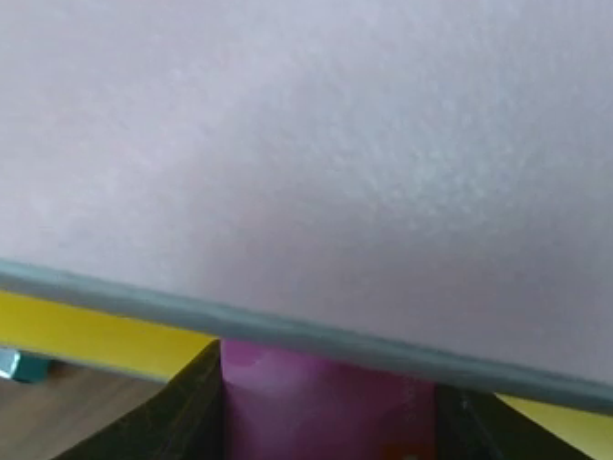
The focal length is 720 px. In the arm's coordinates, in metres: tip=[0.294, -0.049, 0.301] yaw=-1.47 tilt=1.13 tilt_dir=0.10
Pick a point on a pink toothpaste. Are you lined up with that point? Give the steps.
Pink toothpaste: at (322, 422)
Going straight down, the gripper lands at: (331, 420)
Error right in the image ≈ -0.001 m
Error up in the image ≈ -0.015 m
Image right, in the arm's axes = (cos(yaw), sin(yaw)) = (cos(-1.47), sin(-1.47)) = (0.101, -0.995)
Image up, in the arm's axes = (-sin(yaw), cos(yaw)) = (0.995, 0.101)
Move = error right · image right + error up · image up = -0.001 · (0.101, -0.995) + (-0.015) · (0.995, 0.101) = (-0.015, -0.001) m
Target = tip + move = (0.294, -0.049) + (-0.015, -0.001) = (0.279, -0.050) m
Distance to move = √((-0.015)² + (-0.001)²) = 0.015 m
Lined up (within 0.02 m)? 0.015 < 0.02, so yes
